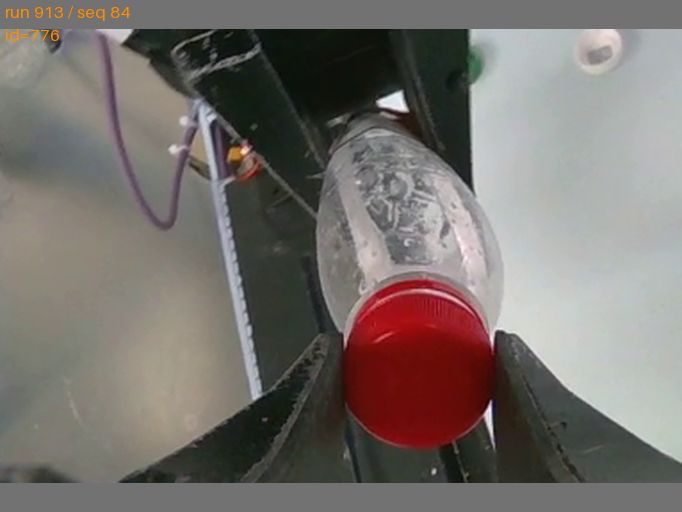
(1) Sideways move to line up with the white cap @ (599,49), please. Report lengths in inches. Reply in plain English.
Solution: The side offset from the fingertips to the white cap @ (599,49) works out to 4.5 inches right.
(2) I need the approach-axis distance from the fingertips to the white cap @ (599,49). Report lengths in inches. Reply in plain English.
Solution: To be level with the white cap @ (599,49), the gripper must still advance 12.4 inches.
